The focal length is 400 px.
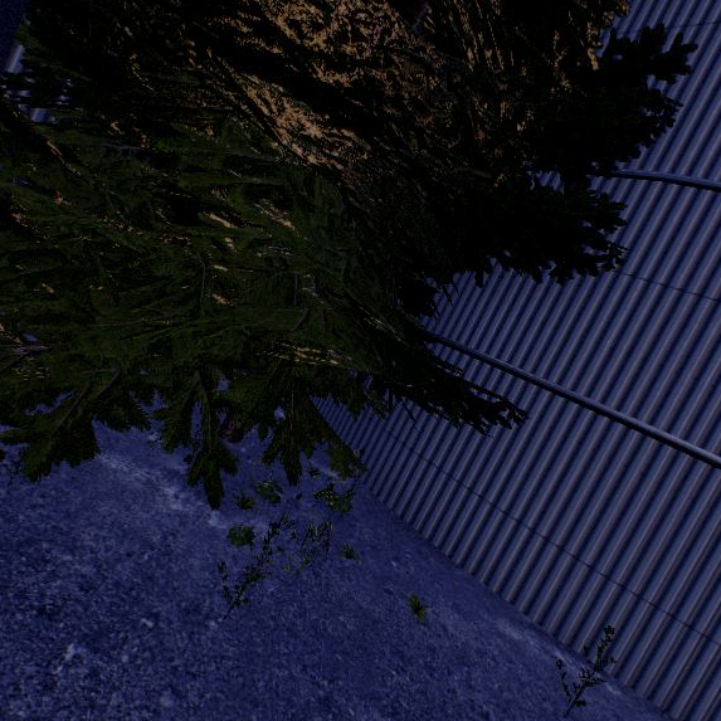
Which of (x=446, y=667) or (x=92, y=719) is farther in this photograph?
(x=446, y=667)

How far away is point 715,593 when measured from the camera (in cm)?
433

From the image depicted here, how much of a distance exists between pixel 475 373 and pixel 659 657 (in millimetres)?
3986

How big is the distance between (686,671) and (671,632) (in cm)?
41

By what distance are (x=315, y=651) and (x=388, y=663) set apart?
653 millimetres

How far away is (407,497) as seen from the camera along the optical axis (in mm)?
6243

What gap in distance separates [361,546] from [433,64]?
15.2 feet

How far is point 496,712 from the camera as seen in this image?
3.19 m

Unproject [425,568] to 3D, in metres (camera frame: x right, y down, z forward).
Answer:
(0.83, 2.62, 5.00)

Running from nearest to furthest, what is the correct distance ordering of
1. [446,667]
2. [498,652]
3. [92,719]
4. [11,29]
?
[11,29], [92,719], [446,667], [498,652]

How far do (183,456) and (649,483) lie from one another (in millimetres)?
5606

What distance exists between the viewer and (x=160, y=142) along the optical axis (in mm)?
3527

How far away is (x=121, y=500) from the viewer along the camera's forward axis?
11.8 ft

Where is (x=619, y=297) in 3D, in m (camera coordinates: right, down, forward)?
(3.41, -0.82, 5.20)

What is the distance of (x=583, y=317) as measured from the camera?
17.6ft

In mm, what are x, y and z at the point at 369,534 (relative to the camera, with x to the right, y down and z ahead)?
(119, 2258, 5179)

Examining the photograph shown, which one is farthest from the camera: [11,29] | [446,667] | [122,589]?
[446,667]

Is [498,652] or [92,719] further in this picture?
[498,652]

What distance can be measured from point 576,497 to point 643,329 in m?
2.30

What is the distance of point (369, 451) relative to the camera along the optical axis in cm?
702

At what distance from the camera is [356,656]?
3.10m

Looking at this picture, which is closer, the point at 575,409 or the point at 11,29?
the point at 11,29

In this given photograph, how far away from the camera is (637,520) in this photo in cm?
468
